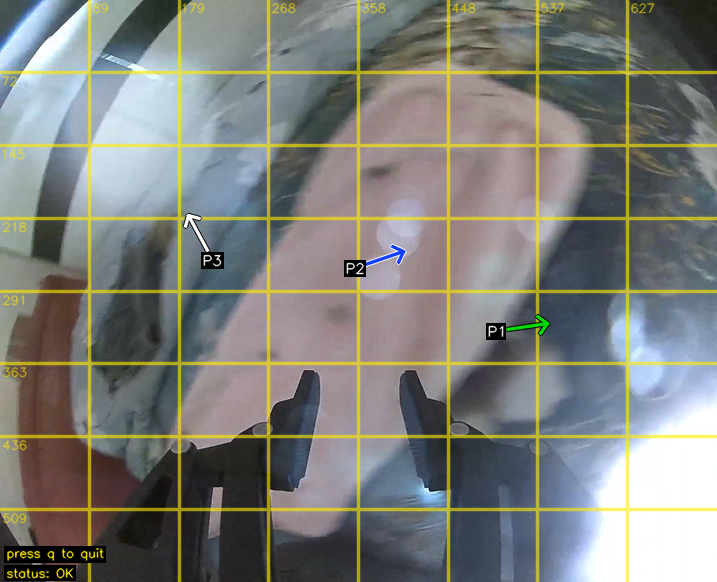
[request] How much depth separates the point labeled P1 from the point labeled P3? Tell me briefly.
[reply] By about 0.282 meters.
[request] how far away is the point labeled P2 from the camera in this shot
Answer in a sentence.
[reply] The camera is 0.184 meters from the point labeled P2.
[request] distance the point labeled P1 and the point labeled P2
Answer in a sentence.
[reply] I get 0.105 meters.
